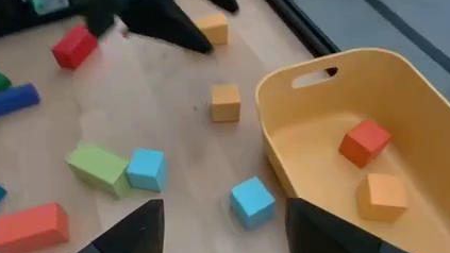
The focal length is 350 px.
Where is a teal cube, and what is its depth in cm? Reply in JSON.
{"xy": [252, 201], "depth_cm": 29.8}
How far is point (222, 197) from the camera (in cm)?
33.7
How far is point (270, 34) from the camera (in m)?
0.471
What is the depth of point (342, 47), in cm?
174.0
